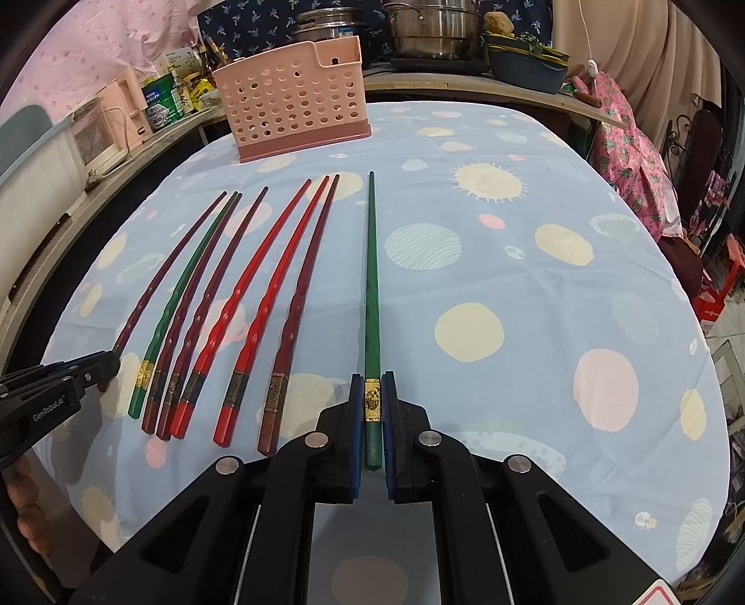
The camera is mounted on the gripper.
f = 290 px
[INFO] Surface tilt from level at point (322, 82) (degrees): 89
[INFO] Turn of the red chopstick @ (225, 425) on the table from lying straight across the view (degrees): 72
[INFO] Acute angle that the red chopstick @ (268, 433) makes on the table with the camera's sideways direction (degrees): 81
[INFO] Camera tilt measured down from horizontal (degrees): 51
